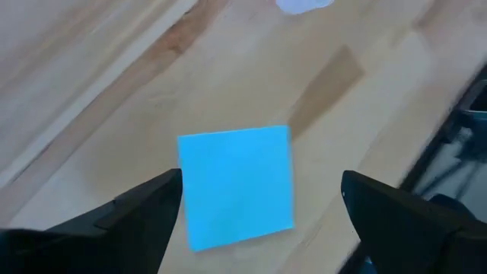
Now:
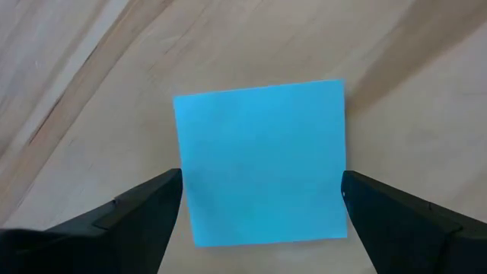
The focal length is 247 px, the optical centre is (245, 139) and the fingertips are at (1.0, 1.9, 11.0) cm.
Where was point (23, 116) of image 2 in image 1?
[10, 155]
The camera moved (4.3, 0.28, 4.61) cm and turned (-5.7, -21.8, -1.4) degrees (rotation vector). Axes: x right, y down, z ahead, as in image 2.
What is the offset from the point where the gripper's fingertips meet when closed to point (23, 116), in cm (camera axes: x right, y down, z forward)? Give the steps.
Match in image 1: (10, 155)
Lens distortion: small
Without the rotation = (10, 155) rotated by (5.7, 21.8, 1.4) degrees = (146, 126)
Disparity in x = 146 - 23 = 123 px
Pixels from centre = 146 - 245 = -99 px
Depth = (focal length × move right - pixels from centre × move ahead) / disparity = (247 × 4.3 - (-99) × 4.61) / 123 = (1062.1 - (-456.39)) / 123 = 1518.49 / 123 = 12.3 cm
Right of the camera ≈ -11.2 cm
Down from the camera ≈ -1.2 cm
From the fingertips = (right, down, depth) - fingertips = (-11.2, -1.2, 12.3) - (1.0, 1.9, 11.0) = (-12.2, -3.1, 1.3) cm
If I closed now, would that point be between the fingertips? no
